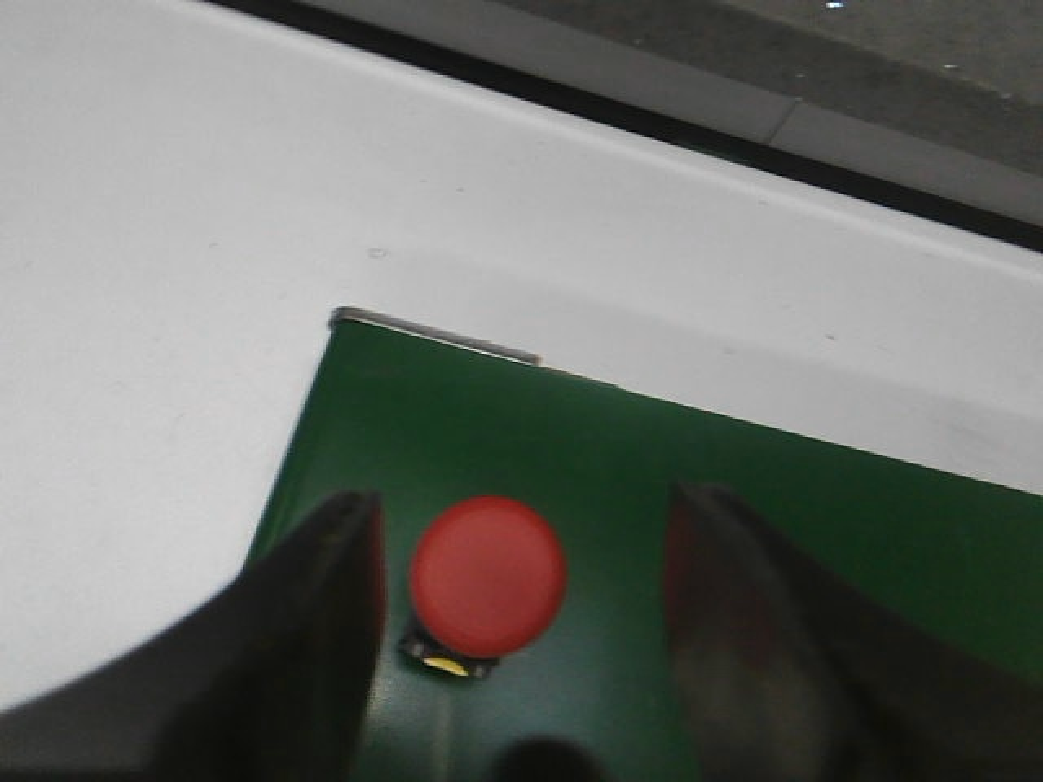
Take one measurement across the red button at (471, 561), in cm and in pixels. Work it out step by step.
Physical size ≈ 4.2 cm
Edges: (433, 522), (541, 631)
Size in the image = √((541 - 433)² + (631 - 522)²) = 153 px
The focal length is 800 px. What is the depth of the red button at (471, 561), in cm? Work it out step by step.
Distance = focal length · physical size / size in the image = 800 · 4.2 / 153 = 22.0 cm
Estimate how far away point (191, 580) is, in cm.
31.2
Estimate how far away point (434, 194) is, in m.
0.399
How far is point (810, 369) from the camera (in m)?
0.396
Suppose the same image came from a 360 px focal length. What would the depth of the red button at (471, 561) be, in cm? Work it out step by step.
Distance = focal length · physical size / size in the image = 360 · 4.2 / 153 = 9.9 cm
